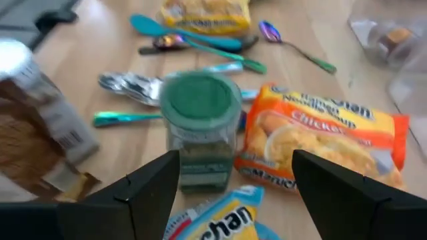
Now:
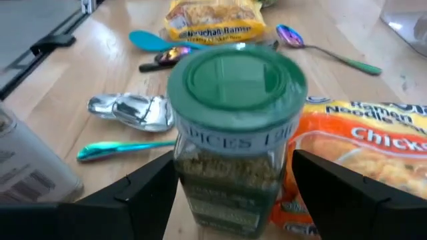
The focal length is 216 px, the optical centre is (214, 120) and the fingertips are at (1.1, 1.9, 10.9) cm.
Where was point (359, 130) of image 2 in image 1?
[297, 113]
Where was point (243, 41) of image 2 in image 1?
[230, 33]
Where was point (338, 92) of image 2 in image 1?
[299, 84]
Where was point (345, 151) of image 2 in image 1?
[285, 125]
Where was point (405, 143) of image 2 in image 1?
[321, 124]
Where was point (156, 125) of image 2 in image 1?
[156, 101]
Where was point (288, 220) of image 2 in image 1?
[244, 166]
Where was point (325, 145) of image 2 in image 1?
[273, 120]
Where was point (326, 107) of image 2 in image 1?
[283, 95]
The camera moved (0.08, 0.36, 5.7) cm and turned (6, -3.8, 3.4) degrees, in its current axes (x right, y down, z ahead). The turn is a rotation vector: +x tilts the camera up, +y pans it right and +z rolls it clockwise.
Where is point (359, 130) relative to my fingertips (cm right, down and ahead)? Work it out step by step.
In image 1: (297, 113)
Lens distortion: small
Corrected for the turn = (297, 113) rotated by (-6, 3.8, -3.4) degrees = (314, 130)
Parallax in x = 314 - 359 = -45 px
Pixels from centre = 314 - 214 = 100 px
Depth = (focal length * move right - pixels from centre * move ahead) / parallax = (216 * 0.08 - 100 * 5.7) / (-45) = (17.28 - 570) / (-45) = -552.72 / (-45) = 12.3 cm
Right of the camera = (x - centre x) * depth / focal length = (359 - 214) * 12.3 / 216 = 8.3 cm
Down from the camera = (y - centre y) * depth / focal length = (130 - 120) * 12.3 / 216 = 0.6 cm
Offset = (right, down, depth) - fingertips = (8.3, 0.6, 12.3) - (1.1, 1.9, 10.9) = (7.2, -1.3, 1.4) cm
If I closed now, would that point be between the fingertips? no
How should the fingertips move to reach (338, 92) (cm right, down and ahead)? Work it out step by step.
In image 1: (299, 84)
Lens distortion: small
Corrected for the turn = (299, 84) rotated by (-6, 3.8, -3.4) degrees = (313, 101)
Parallax in x = 313 - 338 = -25 px
Pixels from centre = 313 - 214 = 99 px
Depth = (focal length * move right - pixels from centre * move ahead) / parallax = (216 * 0.08 - 99 * 5.7) / (-25) = (17.28 - 564.3) / (-25) = -547.02 / (-25) = 21.9 cm
Right of the camera = (x - centre x) * depth / focal length = (338 - 214) * 21.9 / 216 = 12.6 cm
Down from the camera = (y - centre y) * depth / focal length = (92 - 120) * 21.9 / 216 = -2.8 cm
Offset = (right, down, depth) - fingertips = (12.6, -2.8, 21.9) - (1.1, 1.9, 10.9) = (11.5, -4.7, 11.0) cm
If I closed now, would that point be between the fingertips? no
